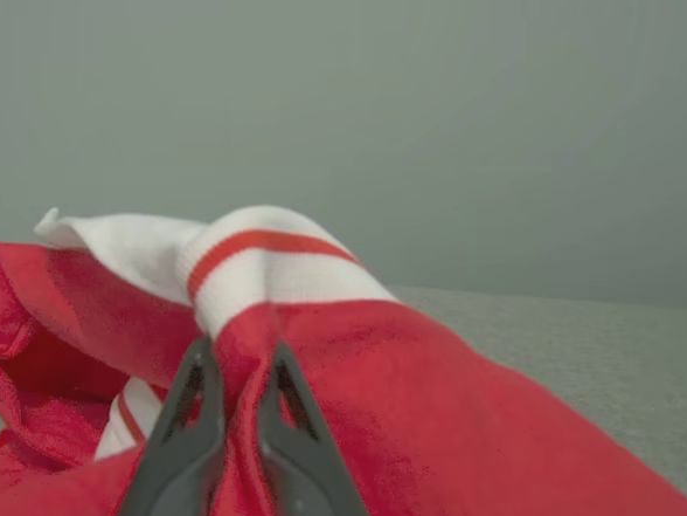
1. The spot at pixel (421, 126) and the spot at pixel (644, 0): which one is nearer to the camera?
the spot at pixel (644, 0)
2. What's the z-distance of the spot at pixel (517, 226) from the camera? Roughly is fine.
602mm
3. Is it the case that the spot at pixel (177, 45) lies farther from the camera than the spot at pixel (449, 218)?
no
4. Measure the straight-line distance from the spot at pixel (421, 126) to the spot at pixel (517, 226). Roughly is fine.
143mm
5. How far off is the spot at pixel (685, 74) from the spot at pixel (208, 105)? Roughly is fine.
403mm
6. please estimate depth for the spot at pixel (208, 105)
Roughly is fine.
549mm
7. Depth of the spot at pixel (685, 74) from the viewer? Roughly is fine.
507mm
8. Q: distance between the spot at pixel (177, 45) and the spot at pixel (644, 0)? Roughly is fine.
379mm
